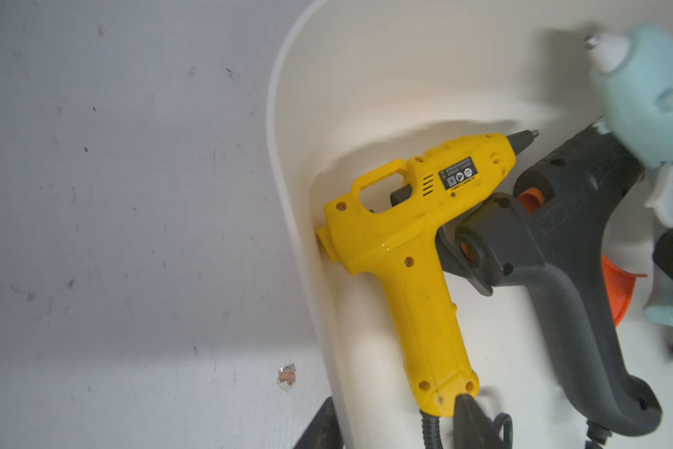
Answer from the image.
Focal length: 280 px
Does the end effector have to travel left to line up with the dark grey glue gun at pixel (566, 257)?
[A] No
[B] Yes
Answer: A
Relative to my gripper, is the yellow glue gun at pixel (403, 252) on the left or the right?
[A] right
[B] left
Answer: A
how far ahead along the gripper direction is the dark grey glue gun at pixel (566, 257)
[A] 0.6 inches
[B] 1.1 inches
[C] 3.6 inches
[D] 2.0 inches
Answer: D
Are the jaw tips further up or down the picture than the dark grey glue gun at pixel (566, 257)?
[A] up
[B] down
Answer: B
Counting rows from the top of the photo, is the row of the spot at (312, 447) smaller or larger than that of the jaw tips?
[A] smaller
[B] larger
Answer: B
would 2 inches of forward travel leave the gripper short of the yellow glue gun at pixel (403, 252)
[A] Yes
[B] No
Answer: B
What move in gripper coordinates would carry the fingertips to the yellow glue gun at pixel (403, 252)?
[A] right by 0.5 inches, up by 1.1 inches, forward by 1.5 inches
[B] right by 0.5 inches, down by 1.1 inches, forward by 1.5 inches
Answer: A
